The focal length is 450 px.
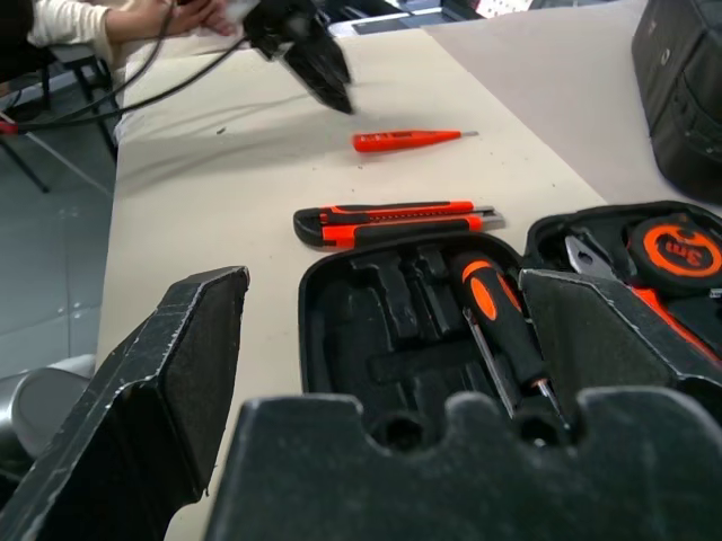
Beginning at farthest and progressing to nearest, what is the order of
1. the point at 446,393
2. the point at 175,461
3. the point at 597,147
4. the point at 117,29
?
the point at 117,29
the point at 597,147
the point at 446,393
the point at 175,461

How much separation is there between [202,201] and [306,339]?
18.5 centimetres

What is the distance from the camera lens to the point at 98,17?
34.23 inches

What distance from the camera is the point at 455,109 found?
455 millimetres

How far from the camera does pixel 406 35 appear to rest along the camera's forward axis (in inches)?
23.55

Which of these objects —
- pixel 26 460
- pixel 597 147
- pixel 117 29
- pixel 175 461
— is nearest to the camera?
pixel 175 461

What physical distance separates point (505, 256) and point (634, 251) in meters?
0.079

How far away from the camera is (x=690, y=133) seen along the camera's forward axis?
1.047 ft

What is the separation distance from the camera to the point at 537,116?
0.444 meters

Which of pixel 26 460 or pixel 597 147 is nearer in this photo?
pixel 26 460

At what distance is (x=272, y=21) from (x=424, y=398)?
0.305m

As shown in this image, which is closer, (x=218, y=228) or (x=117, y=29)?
(x=218, y=228)

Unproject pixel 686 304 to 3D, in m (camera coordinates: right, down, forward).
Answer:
(0.187, 0.020, 0.253)

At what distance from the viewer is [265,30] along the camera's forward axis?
0.356 metres

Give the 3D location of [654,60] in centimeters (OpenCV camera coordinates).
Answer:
(26.8, -19.0, 40.2)

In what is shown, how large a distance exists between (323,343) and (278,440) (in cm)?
20.1

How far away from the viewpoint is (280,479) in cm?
4.3

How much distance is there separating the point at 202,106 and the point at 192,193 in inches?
5.79

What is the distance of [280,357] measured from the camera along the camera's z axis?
0.866 ft

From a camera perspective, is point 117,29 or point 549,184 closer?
point 549,184

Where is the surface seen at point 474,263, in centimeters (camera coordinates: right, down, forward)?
(7.3, -0.4, 28.2)

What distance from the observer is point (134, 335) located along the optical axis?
0.065 meters
